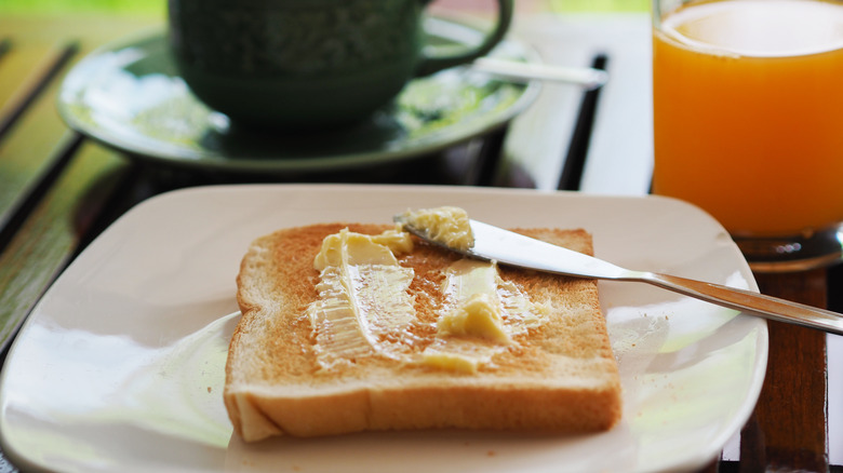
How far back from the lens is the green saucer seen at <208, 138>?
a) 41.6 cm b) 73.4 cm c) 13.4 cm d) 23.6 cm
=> a
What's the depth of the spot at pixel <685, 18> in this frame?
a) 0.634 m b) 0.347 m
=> b
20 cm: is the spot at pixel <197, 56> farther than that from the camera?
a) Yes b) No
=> a
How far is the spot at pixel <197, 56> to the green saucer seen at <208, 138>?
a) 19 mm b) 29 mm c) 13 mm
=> b
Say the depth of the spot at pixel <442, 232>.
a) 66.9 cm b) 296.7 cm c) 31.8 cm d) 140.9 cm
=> c
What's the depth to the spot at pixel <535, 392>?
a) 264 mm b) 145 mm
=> a
